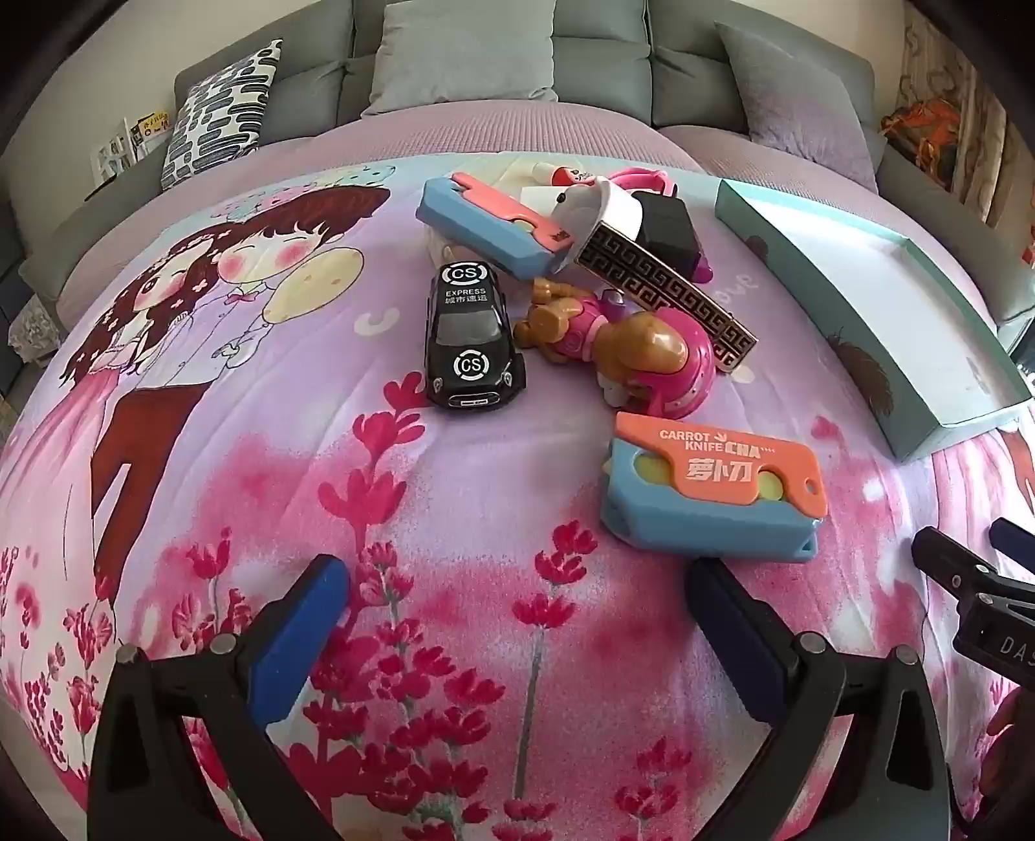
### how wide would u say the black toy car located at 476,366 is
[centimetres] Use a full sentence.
The real-world width of the black toy car located at 476,366 is close to 3.0 cm.

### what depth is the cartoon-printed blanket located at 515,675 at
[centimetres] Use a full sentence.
The camera is separated from the cartoon-printed blanket located at 515,675 by 8.7 cm.

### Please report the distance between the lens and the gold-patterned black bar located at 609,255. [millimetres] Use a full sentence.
The depth of the gold-patterned black bar located at 609,255 is 135 mm.

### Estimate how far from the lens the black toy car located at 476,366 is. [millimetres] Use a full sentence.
From the lens, the black toy car located at 476,366 is about 126 mm away.

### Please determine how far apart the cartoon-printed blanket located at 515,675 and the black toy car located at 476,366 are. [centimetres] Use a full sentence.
Going straight from the cartoon-printed blanket located at 515,675 to the black toy car located at 476,366 covers 9.2 cm.

